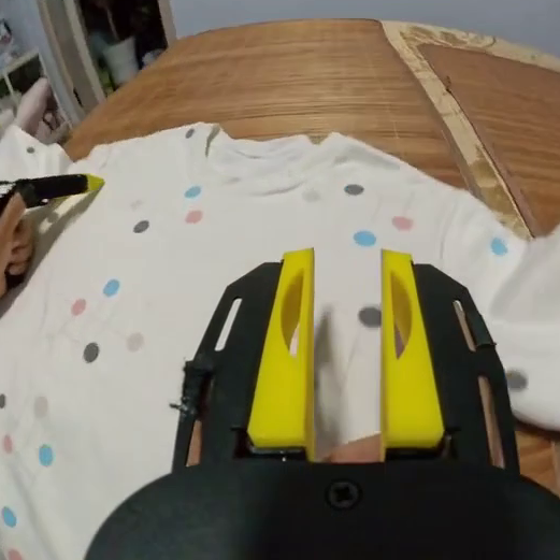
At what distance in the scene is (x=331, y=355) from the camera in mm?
222

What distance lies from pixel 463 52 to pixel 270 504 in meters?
1.03

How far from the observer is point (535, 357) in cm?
15.8

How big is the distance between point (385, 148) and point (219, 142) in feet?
0.77

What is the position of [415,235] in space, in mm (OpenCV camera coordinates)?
(127, -42, 264)

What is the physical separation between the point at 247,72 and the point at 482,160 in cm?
54.2

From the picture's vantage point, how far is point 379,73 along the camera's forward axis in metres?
0.51

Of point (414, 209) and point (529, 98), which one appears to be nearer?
point (414, 209)

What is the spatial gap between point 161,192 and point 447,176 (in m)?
0.36

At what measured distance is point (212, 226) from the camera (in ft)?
1.05

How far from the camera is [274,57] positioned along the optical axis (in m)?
0.64

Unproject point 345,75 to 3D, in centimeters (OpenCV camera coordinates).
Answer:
(11.4, -41.4, 51.8)

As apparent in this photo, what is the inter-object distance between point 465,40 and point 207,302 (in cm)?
111.4

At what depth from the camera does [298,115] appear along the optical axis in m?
0.44

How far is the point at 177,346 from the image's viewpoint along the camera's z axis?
0.25 meters

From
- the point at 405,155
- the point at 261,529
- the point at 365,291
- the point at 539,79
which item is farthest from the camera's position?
the point at 539,79

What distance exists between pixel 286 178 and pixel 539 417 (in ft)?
1.09

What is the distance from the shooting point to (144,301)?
0.907ft

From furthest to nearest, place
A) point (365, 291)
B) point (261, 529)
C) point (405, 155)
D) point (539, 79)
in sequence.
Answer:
1. point (539, 79)
2. point (405, 155)
3. point (365, 291)
4. point (261, 529)

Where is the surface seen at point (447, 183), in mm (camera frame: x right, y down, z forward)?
(193, -115, 305)

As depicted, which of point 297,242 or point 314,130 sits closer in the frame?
point 297,242

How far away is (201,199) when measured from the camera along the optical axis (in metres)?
0.35

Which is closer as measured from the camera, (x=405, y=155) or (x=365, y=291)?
(x=365, y=291)
